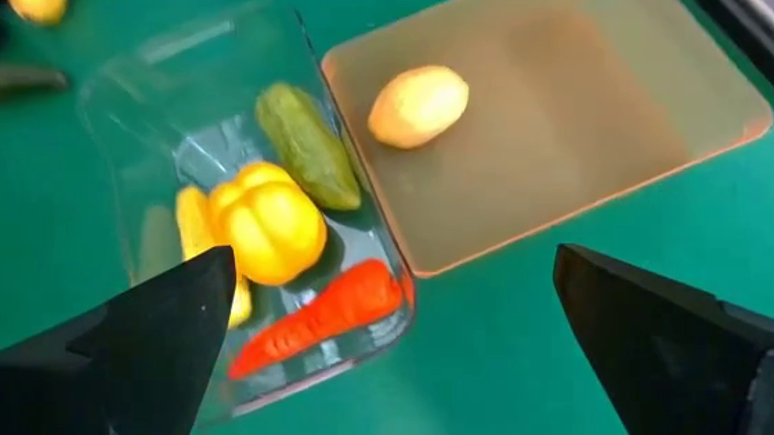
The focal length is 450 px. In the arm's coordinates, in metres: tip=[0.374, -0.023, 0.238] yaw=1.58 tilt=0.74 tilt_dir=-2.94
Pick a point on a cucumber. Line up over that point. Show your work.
Cucumber: pixel (308, 145)
Spot straight below the gripper: (431, 325)
Offset right in the image: about -0.081 m
Offset up in the image: about 0.126 m
Image right, in the arm's axes = (cos(yaw), sin(yaw)) = (cos(1.58), sin(1.58)) = (-0.009, 1.000)
Image up, in the arm's axes = (-sin(yaw), cos(yaw)) = (-1.000, -0.009)
Move = offset right * image right + offset up * image up = -0.081 * (-0.009, 1.000) + 0.126 * (-1.000, -0.009) = (-0.125, -0.082) m
New position = tip + move = (0.374, -0.023) + (-0.125, -0.082) = (0.249, -0.105) m
Distance to move = sqrt((-0.125)^2 + (-0.082)^2) = 0.149 m
Lined up to begin with (within 0.02 m)? 0.149 >= 0.02, so no
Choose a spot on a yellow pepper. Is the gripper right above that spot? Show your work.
Yellow pepper: pixel (271, 220)
Spot straight below the gripper: (431, 325)
Offset right in the image: about -0.095 m
Offset up in the image: about 0.061 m
Image right, in the arm's axes = (cos(yaw), sin(yaw)) = (cos(1.58), sin(1.58)) = (-0.009, 1.000)
Image up, in the arm's axes = (-sin(yaw), cos(yaw)) = (-1.000, -0.009)
Move = offset right * image right + offset up * image up = -0.095 * (-0.009, 1.000) + 0.061 * (-1.000, -0.009) = (-0.060, -0.096) m
New position = tip + move = (0.374, -0.023) + (-0.060, -0.096) = (0.314, -0.119) m
Distance to move = sqrt((-0.060)^2 + (-0.096)^2) = 0.113 m
Lined up (within 0.02 m)? 0.113 >= 0.02, so no
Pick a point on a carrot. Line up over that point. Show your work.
Carrot: pixel (322, 314)
Spot straight below the gripper: (431, 325)
Offset right in the image: about -0.074 m
Offset up in the image: about 0.007 m
Image right, in the arm's axes = (cos(yaw), sin(yaw)) = (cos(1.58), sin(1.58)) = (-0.009, 1.000)
Image up, in the arm's axes = (-sin(yaw), cos(yaw)) = (-1.000, -0.009)
Move = offset right * image right + offset up * image up = -0.074 * (-0.009, 1.000) + 0.007 * (-1.000, -0.009) = (-0.006, -0.074) m
New position = tip + move = (0.374, -0.023) + (-0.006, -0.074) = (0.368, -0.097) m
Distance to move = sqrt((-0.006)^2 + (-0.074)^2) = 0.074 m
Lined up to begin with (within 0.02 m)? 0.074 >= 0.02, so no
